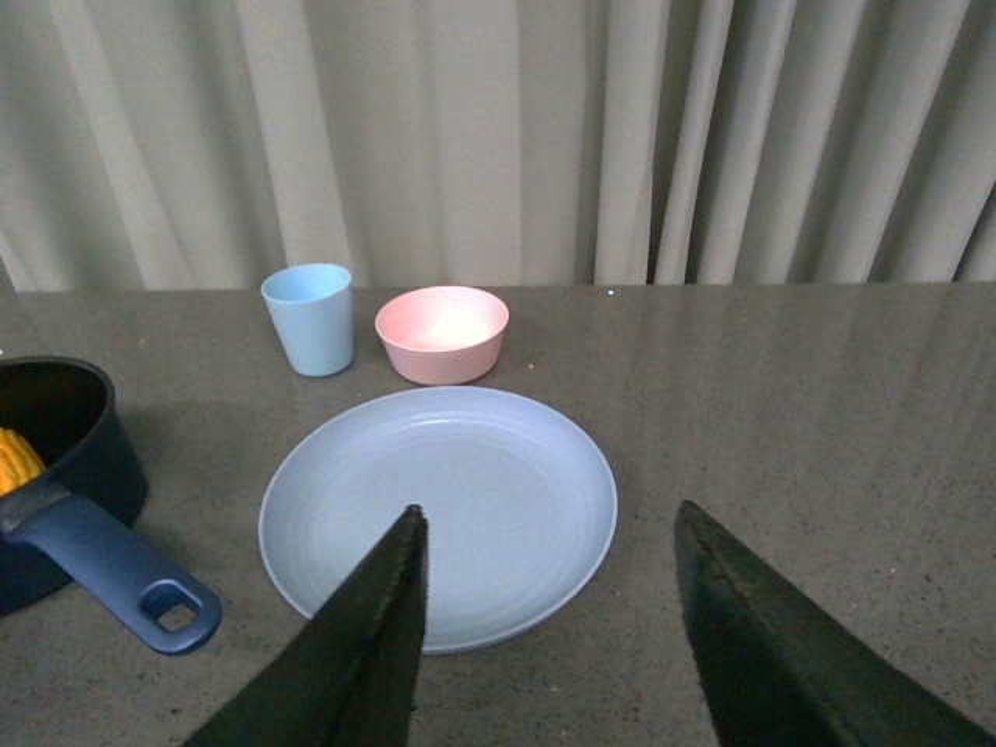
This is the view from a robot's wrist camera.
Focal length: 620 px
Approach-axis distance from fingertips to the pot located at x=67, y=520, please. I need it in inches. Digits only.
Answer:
5.9
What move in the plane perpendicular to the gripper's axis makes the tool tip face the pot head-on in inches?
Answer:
left 8.6, then down 5.5
